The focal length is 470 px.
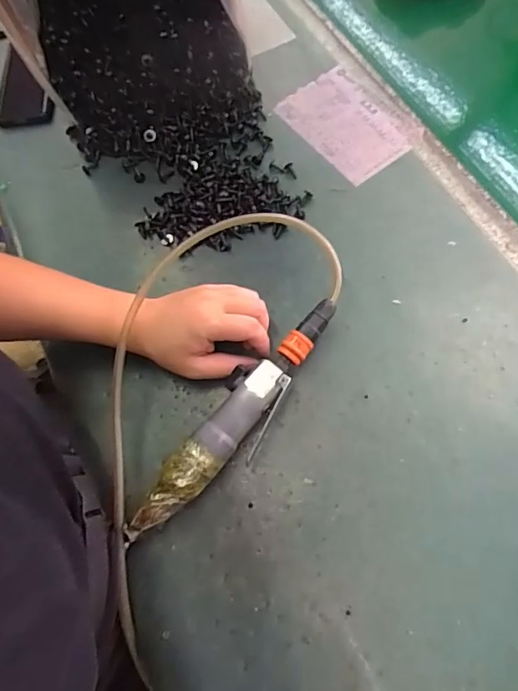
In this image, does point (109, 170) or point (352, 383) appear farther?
point (109, 170)

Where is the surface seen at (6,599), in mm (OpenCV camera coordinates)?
(-111, 112, 240)

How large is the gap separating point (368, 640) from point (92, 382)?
0.360 m

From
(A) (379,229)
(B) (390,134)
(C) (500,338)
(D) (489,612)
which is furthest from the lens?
(B) (390,134)

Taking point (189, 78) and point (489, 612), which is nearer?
point (489, 612)

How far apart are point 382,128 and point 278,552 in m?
0.521

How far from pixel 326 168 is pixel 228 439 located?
14.10 inches

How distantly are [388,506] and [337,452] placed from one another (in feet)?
0.217

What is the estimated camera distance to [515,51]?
1007 millimetres

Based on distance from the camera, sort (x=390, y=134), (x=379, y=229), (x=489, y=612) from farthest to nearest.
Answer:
(x=390, y=134), (x=379, y=229), (x=489, y=612)

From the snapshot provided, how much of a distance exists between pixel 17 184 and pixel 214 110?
0.277m

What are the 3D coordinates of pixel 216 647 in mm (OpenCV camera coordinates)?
(-31, 247, 425)

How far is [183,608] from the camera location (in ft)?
1.436

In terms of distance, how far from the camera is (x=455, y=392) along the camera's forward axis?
46.7 cm

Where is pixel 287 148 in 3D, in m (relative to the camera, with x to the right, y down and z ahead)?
(0.040, -0.261, 0.604)

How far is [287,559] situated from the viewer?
44.0 centimetres

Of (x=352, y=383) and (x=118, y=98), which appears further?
(x=118, y=98)

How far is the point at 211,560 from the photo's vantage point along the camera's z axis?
0.451m

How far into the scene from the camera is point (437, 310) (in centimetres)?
49.7

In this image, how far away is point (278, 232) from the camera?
556 millimetres

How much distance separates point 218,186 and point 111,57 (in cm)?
22.1

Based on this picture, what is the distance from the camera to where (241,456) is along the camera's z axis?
47.8 cm

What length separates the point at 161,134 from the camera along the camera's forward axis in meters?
0.625
